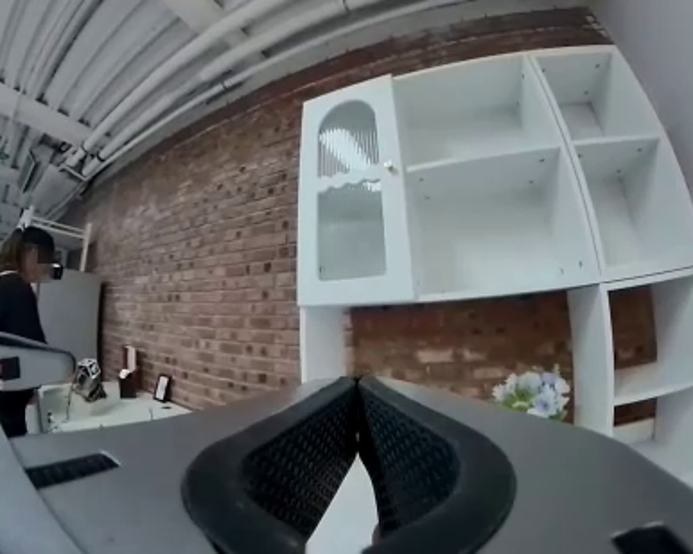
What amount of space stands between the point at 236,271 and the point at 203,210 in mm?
461

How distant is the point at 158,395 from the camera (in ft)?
4.322

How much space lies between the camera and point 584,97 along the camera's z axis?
590mm

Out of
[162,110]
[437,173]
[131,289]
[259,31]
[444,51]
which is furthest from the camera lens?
[131,289]

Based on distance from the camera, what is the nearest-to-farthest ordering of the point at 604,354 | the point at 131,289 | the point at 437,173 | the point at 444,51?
the point at 604,354
the point at 437,173
the point at 444,51
the point at 131,289

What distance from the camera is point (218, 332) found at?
4.057 ft

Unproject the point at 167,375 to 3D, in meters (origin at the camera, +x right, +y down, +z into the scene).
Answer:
(-1.003, 0.577, 1.373)

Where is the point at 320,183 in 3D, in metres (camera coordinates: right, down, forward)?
(-0.073, -0.251, 0.701)

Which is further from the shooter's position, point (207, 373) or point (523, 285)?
point (207, 373)

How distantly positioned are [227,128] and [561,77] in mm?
1660

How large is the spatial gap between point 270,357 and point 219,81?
1531 millimetres

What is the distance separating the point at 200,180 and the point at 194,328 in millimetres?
849

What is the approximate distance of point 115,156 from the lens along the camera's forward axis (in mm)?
1742

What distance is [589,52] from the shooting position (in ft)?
1.420

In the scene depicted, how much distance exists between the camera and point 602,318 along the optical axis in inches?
17.04

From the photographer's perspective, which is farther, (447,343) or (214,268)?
(214,268)

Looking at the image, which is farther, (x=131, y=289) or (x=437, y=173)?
(x=131, y=289)

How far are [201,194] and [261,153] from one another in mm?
452

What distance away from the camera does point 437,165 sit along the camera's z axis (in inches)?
23.22

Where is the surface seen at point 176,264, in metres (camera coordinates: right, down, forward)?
(-0.975, -0.052, 1.432)

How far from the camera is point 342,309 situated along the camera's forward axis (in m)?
0.917

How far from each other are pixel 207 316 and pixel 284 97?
1.211 m

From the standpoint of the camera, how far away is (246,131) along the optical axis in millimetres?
1329
